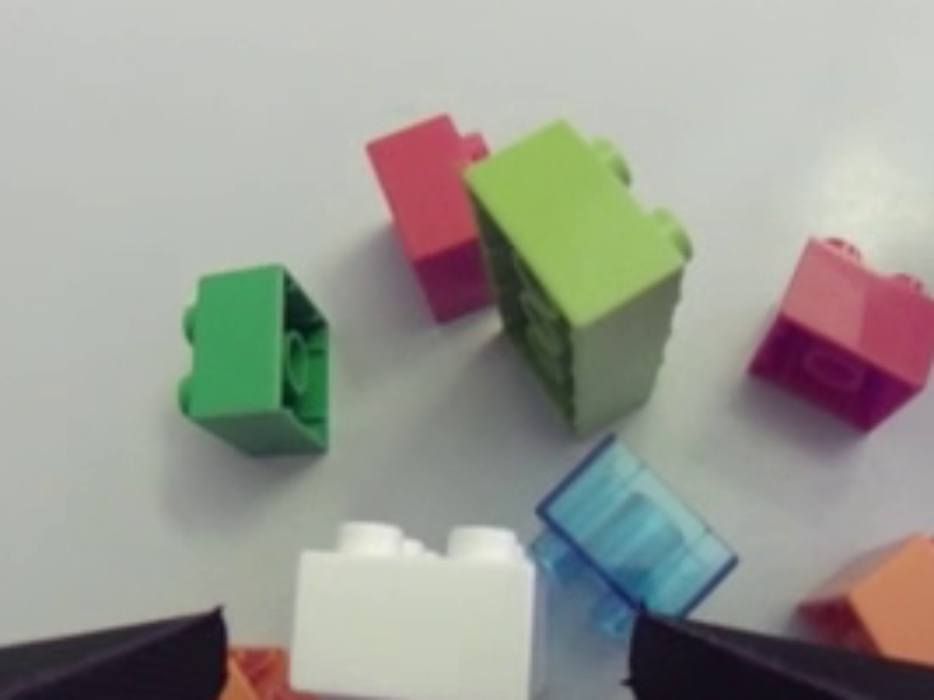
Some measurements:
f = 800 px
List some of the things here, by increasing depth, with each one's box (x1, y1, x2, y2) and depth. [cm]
lime green toy brick: [465, 122, 693, 434]; 10.6 cm
translucent blue toy brick: [532, 438, 738, 637]; 12.9 cm
lime green toy brick: [178, 266, 329, 455]; 14.8 cm
red toy brick: [367, 116, 490, 322]; 15.4 cm

